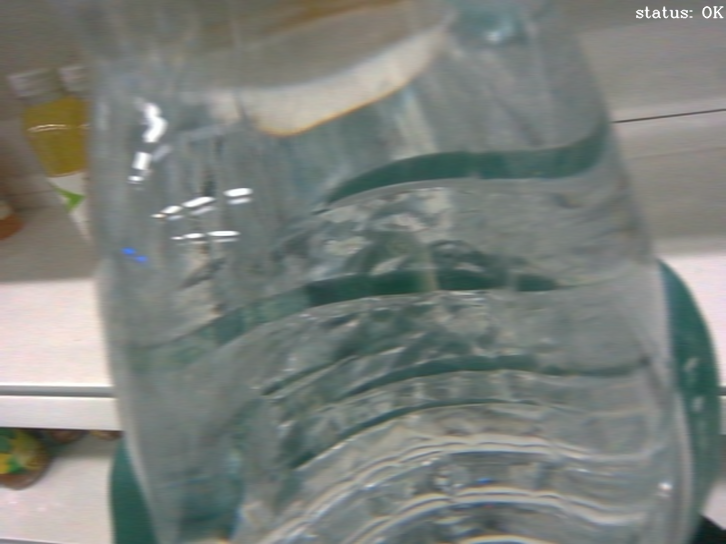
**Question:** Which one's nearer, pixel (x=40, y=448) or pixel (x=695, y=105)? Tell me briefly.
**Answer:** The closer one is pixel (x=695, y=105).

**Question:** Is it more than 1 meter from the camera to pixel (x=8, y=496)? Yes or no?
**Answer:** No

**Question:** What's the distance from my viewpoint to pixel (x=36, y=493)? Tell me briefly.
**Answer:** Pixel (x=36, y=493) sits about 0.631 meters away.

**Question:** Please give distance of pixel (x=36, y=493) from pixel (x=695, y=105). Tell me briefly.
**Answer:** Estimated: 0.948 meters.

